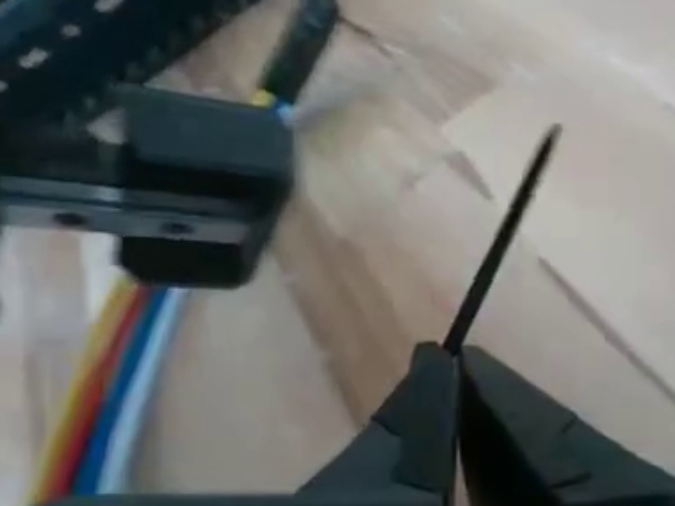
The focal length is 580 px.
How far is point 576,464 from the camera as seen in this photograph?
5.9 centimetres

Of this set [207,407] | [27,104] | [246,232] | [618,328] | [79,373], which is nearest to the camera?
[618,328]

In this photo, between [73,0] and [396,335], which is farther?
[73,0]

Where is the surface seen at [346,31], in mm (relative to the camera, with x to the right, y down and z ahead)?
(5, -90, 239)

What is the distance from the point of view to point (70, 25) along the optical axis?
0.299 m

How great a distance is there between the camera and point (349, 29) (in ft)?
0.783

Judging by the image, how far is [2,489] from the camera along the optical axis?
188 mm

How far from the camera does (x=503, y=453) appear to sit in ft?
0.233

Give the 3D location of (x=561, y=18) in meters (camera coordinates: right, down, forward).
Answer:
(0.071, -0.074, 0.175)

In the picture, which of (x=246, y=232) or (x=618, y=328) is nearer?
(x=618, y=328)

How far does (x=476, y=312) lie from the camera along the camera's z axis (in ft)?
0.434

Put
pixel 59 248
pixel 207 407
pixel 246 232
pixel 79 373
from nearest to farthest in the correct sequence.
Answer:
pixel 246 232 < pixel 207 407 < pixel 79 373 < pixel 59 248

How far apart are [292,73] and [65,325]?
12.3 centimetres

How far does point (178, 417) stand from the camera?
0.165 metres

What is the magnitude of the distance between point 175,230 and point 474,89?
0.331 feet

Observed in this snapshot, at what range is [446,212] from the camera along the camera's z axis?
15.5cm

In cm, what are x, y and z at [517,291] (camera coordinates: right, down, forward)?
(4.2, 0.9, 13.0)

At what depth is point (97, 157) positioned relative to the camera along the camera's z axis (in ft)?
0.405

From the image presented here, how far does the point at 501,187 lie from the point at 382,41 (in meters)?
0.098

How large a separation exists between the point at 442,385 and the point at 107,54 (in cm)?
29.3

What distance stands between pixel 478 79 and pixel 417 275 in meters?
0.072

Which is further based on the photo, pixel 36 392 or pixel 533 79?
pixel 36 392

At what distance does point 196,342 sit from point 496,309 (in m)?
0.093
